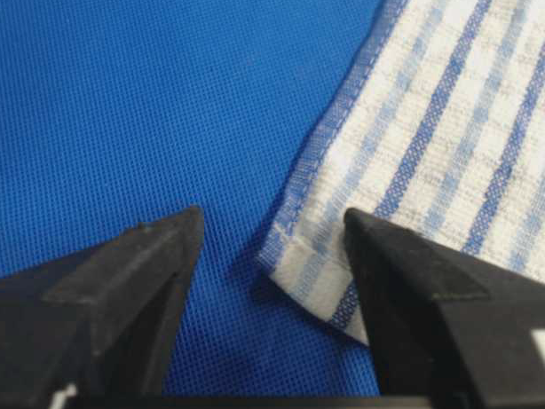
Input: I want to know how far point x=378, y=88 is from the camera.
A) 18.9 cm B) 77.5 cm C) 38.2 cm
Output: A
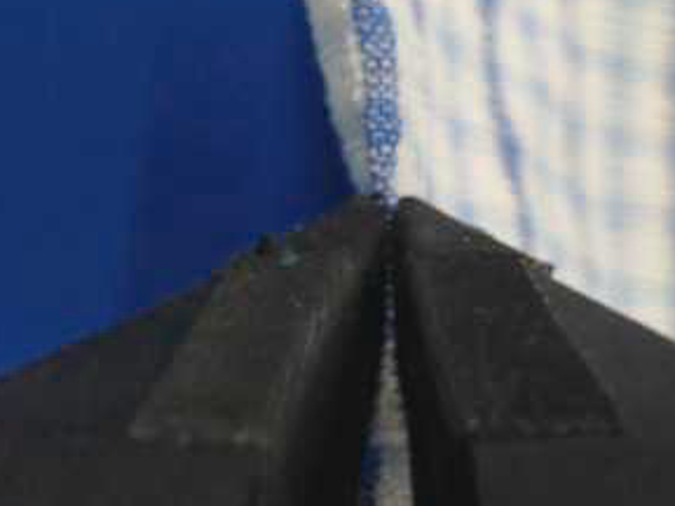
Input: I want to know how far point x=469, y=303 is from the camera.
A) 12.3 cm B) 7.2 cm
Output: A
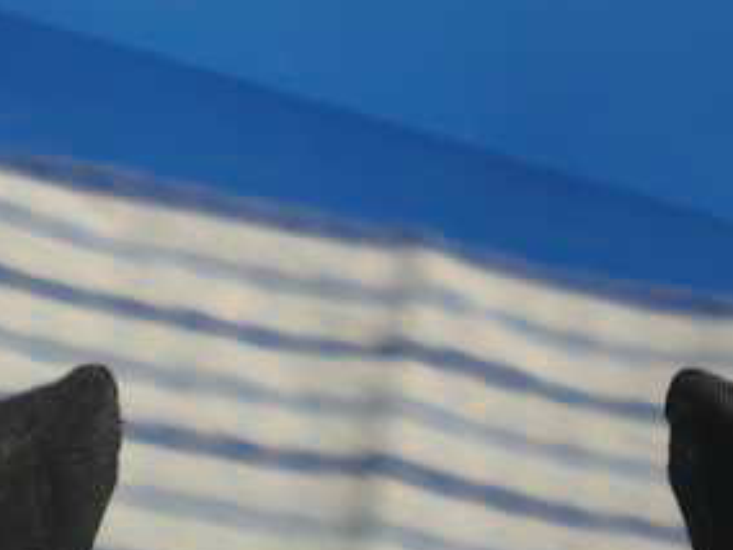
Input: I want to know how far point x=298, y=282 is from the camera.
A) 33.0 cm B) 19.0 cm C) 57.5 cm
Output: A
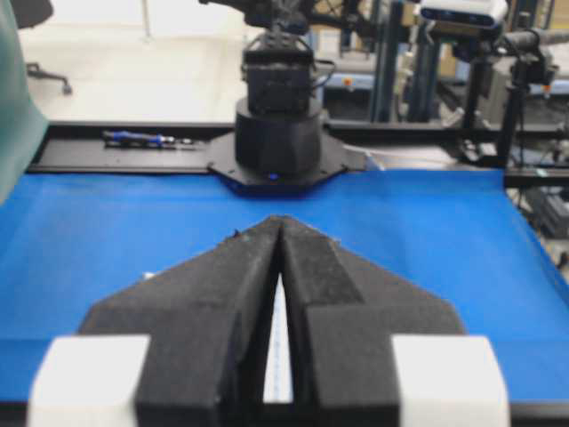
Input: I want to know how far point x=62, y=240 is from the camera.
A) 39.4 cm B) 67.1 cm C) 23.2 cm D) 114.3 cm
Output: B
